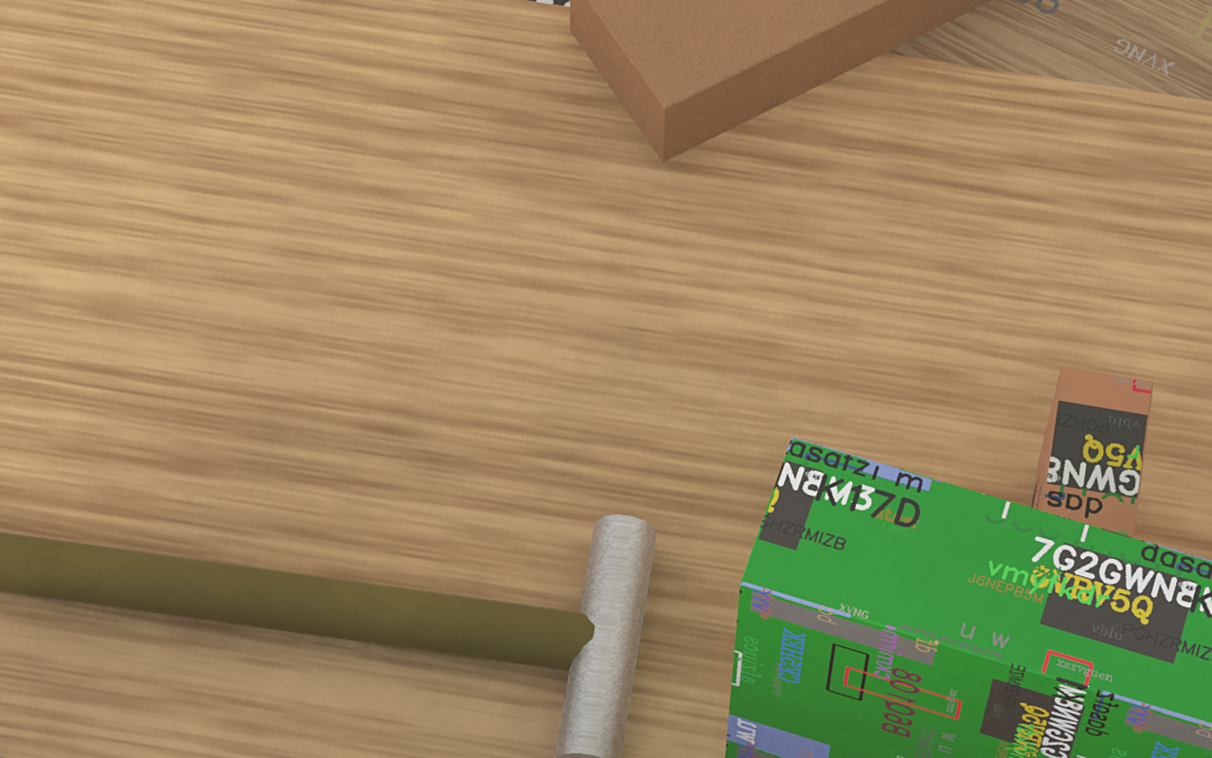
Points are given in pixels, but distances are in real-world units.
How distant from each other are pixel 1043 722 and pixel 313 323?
0.498 m

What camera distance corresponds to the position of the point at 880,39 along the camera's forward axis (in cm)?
159.3

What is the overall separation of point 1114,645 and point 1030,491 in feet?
1.246

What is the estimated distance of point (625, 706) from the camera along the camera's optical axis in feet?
4.676

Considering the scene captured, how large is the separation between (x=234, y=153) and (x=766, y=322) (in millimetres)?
257

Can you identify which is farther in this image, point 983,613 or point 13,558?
point 13,558

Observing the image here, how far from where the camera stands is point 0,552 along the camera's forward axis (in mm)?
1451

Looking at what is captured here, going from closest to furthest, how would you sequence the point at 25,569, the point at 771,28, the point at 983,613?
the point at 983,613, the point at 25,569, the point at 771,28

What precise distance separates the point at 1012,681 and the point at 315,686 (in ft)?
1.356

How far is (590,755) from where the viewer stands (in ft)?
4.616

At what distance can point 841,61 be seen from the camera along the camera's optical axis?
159.0 cm

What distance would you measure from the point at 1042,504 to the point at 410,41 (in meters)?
0.401

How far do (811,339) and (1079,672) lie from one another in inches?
17.23

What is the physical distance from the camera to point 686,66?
5.080 ft

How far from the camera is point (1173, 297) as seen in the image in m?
1.543

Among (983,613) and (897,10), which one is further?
(897,10)

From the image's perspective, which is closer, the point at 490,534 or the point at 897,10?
the point at 490,534

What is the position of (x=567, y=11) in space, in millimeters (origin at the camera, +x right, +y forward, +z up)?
(-18, 1618, 172)

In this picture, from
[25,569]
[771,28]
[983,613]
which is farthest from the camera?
[771,28]

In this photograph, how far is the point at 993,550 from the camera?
113.5 centimetres

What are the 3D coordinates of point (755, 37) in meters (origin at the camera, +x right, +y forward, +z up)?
(0.067, 1.556, 0.154)

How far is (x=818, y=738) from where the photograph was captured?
3.981ft

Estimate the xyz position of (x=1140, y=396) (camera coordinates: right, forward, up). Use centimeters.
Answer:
(21.9, 141.7, -0.7)
